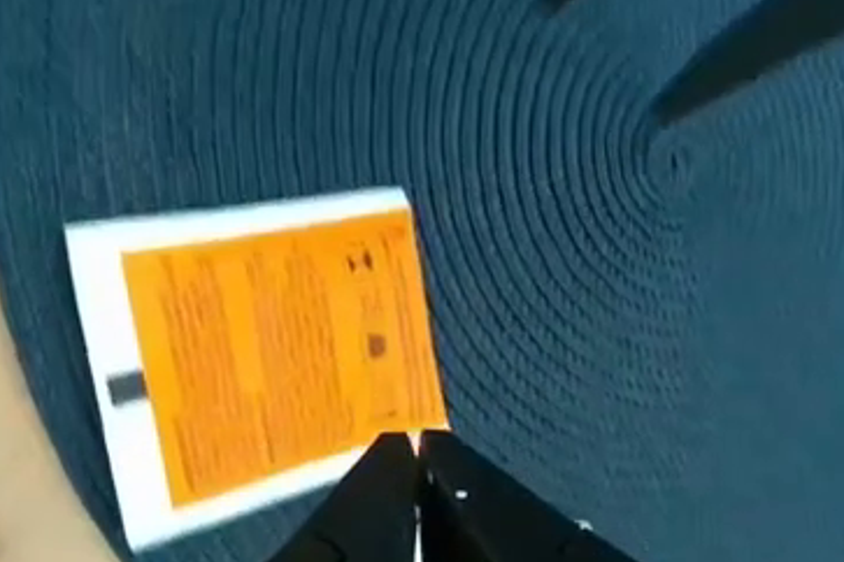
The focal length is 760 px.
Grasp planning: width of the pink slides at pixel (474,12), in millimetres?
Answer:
Pink slides not found
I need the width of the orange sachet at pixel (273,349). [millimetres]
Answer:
86 millimetres
